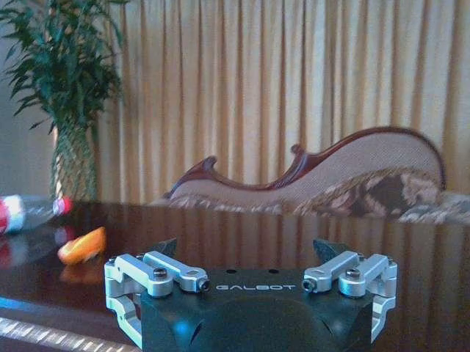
(1) How wide is the scrap from the gripper's point of view, in mm?
Solution: 33
(2) How far back from the lens is the bottle, in mm?
Solution: 498
(3) Please compute the straight-line distance between the scrap and the bottle. I need it in mm.
Solution: 210
